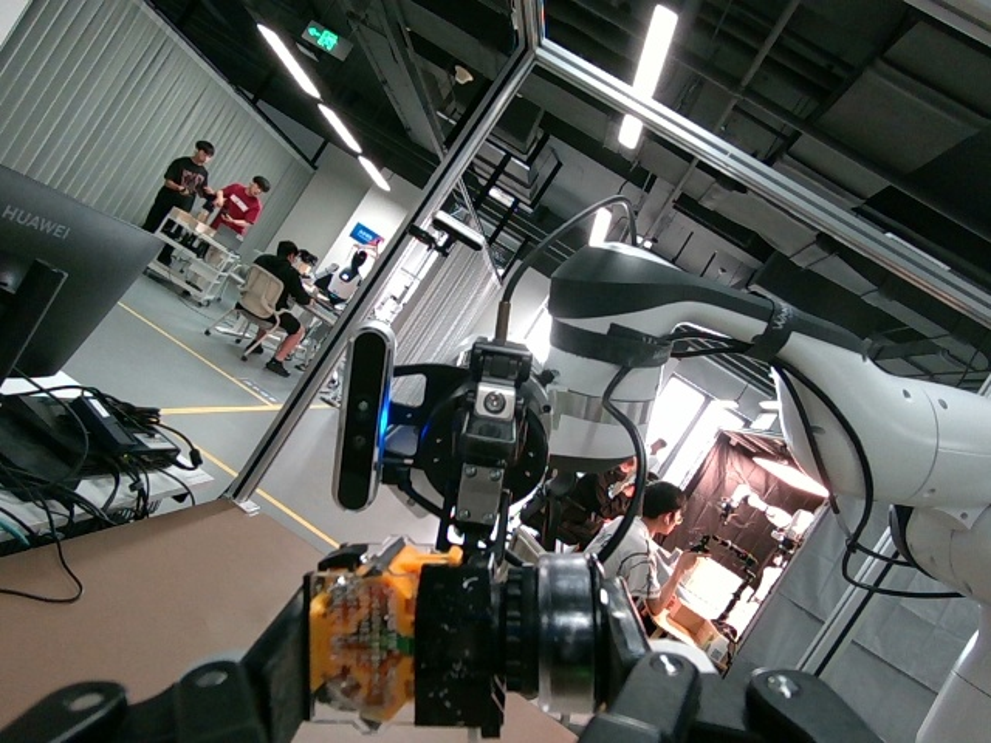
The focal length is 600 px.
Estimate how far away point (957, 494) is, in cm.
46.2
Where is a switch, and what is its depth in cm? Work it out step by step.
Location: (420, 643)
Edges: (415, 651), (497, 651)
Span in pixels = 497 − 415 = 82 px
True span ≈ 1.8 cm
Distance = focal length × true span ÷ span in pixels = 600 × 1.8 ÷ 82 = 13.2 cm
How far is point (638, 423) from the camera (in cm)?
46.0
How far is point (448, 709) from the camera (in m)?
0.129
